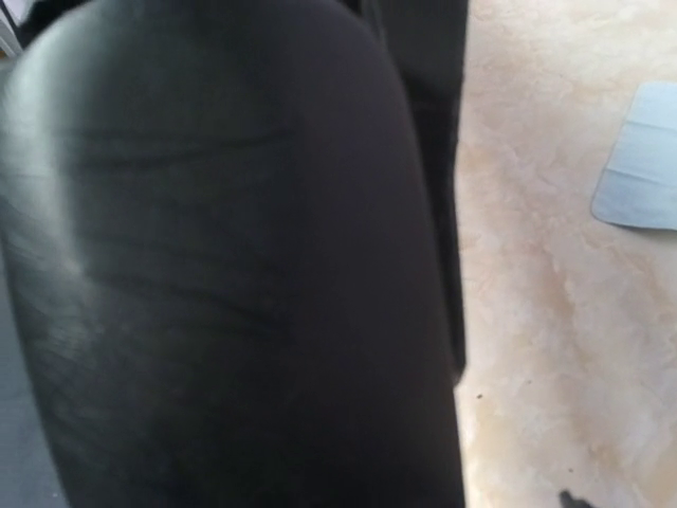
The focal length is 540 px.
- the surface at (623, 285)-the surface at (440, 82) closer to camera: The surface at (440, 82)
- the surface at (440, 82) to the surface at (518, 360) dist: 21cm
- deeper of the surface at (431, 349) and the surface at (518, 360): The surface at (518, 360)
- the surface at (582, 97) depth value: 36cm
